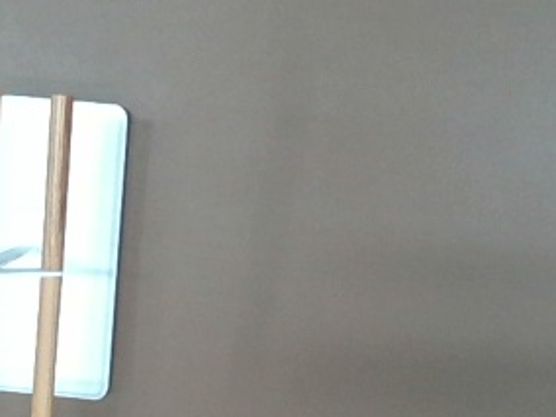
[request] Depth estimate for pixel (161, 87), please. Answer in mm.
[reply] about 613 mm
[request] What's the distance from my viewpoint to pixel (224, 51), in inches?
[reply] about 24.2 in
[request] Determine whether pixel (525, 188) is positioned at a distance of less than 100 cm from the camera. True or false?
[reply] true
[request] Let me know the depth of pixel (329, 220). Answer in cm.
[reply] about 62.6 cm
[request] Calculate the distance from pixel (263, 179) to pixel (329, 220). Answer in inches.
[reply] about 2.5 in
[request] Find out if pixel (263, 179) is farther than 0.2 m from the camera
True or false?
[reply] true
